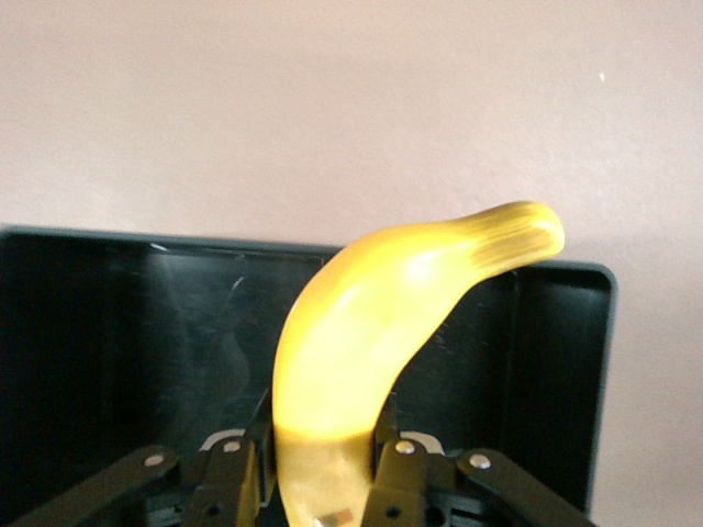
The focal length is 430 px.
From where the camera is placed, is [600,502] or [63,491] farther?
[600,502]

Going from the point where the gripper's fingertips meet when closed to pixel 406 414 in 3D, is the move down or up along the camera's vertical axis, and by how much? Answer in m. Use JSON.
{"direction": "down", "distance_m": 0.047}

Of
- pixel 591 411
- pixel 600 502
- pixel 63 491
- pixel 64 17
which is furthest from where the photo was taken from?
pixel 600 502

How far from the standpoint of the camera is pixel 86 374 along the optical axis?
0.281 meters

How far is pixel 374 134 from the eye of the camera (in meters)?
0.304

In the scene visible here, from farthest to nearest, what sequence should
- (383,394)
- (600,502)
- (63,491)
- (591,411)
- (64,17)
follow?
1. (600,502)
2. (64,17)
3. (63,491)
4. (591,411)
5. (383,394)

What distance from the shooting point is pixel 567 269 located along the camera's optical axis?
243 mm

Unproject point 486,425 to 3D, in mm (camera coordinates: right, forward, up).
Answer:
(98, 319, -118)

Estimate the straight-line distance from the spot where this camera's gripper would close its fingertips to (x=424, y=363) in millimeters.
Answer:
163

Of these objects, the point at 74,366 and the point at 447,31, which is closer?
the point at 74,366

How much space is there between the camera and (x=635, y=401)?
327mm

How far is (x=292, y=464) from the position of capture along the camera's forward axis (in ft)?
0.410

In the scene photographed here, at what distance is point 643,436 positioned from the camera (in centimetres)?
32.9

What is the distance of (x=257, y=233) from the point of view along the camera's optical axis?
0.307 m

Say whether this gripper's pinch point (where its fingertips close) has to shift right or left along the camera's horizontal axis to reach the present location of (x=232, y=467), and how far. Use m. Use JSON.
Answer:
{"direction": "left", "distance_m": 0.021}

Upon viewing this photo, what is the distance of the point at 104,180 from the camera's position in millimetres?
301

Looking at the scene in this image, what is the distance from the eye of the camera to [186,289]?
1.009ft

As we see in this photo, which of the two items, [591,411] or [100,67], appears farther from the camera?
[100,67]

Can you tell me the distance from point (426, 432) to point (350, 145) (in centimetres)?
21.9

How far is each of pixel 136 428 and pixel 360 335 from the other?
0.278 metres

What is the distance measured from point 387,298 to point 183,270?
0.767 feet

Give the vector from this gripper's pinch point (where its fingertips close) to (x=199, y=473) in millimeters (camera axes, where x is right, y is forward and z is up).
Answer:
(-30, -55, 9)

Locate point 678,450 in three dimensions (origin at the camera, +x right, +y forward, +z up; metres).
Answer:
(0.253, 0.331, -0.143)

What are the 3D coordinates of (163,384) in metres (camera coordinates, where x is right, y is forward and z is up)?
(-0.142, 0.312, -0.086)

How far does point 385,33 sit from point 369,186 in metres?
0.108

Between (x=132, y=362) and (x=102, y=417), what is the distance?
0.139ft

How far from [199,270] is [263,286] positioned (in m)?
0.047
